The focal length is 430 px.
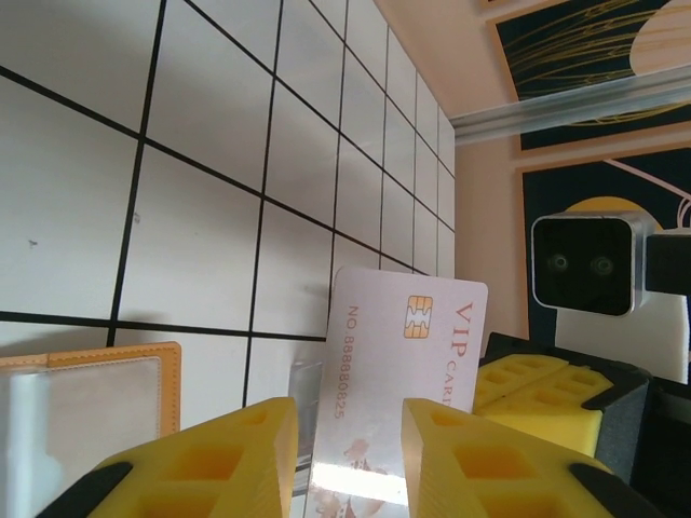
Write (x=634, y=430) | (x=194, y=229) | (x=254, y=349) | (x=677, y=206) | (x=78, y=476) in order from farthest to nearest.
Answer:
1. (x=677, y=206)
2. (x=254, y=349)
3. (x=194, y=229)
4. (x=78, y=476)
5. (x=634, y=430)

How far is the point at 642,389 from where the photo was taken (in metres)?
0.142

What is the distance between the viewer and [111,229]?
0.698 feet

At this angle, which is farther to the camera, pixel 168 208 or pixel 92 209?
pixel 168 208

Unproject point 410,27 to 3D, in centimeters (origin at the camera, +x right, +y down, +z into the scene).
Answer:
(9.2, -32.1, 58.2)

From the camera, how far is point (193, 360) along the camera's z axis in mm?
252

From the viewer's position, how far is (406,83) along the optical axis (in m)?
0.584

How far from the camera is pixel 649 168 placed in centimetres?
67.8

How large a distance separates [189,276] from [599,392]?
0.212 metres

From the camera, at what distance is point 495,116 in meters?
0.786

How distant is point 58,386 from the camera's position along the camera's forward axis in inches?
7.06

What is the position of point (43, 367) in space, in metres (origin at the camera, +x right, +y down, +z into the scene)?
(-0.125, 0.044, 0.177)

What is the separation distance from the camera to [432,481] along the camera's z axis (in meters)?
0.065

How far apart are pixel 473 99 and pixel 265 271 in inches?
23.84

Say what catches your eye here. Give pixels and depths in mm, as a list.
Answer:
- white VIP card [405,345]: 110 mm

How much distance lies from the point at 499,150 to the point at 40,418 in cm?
80.2

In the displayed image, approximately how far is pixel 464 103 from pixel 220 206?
62.2cm

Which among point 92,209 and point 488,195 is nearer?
point 92,209
